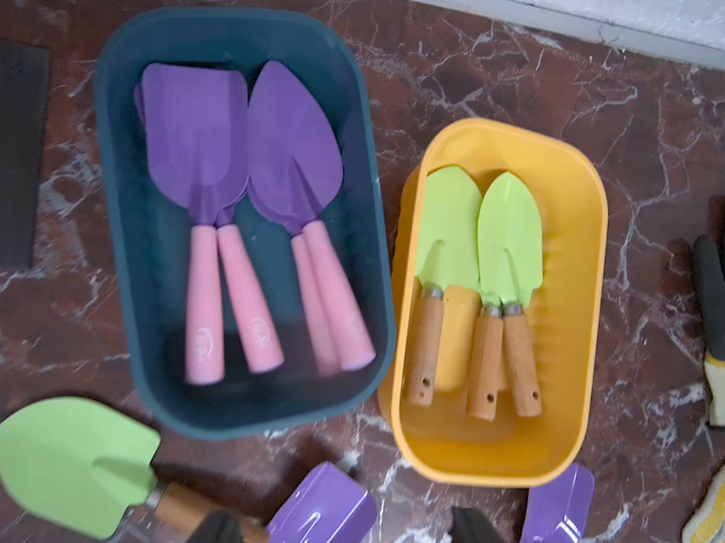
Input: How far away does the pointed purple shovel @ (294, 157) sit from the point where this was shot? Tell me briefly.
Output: The pointed purple shovel @ (294, 157) sits about 0.307 meters away.
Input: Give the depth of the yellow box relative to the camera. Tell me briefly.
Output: It's roughly 0.339 meters from the lens.
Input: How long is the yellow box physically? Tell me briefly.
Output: 0.247 meters, roughly.
